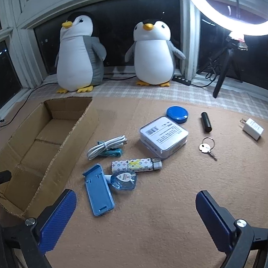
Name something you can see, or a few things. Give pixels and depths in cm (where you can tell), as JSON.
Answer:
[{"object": "white tin", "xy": [163, 134], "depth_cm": 25.8}, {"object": "light blue phone stand", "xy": [99, 191], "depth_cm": 20.6}, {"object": "black cylinder", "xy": [206, 122], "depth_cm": 28.7}, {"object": "coiled white cable", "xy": [107, 146]}, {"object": "small clear bottle", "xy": [124, 180]}, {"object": "patterned lighter", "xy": [137, 164], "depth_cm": 23.5}]

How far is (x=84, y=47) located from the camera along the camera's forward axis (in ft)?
1.300

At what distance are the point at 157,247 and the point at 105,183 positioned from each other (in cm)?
12.1

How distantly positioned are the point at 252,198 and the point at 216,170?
0.087 m

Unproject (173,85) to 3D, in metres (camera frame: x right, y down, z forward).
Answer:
(0.125, -0.155, 0.443)

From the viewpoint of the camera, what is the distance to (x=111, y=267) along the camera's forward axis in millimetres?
132

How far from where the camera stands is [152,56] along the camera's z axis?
1.228 ft

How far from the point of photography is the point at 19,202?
197 millimetres

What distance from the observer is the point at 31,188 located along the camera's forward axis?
0.719 ft

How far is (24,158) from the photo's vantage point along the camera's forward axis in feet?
0.904

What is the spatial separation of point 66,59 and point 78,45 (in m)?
0.065

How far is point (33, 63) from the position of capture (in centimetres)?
55.0

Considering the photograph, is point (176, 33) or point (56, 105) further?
point (176, 33)

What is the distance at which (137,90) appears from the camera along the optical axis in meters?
0.435

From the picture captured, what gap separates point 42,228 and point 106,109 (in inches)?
13.40

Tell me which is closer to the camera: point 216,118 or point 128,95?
point 216,118

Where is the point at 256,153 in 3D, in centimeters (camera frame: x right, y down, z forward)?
(25.9, 3.4, 23.3)

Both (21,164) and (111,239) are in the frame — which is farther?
(21,164)
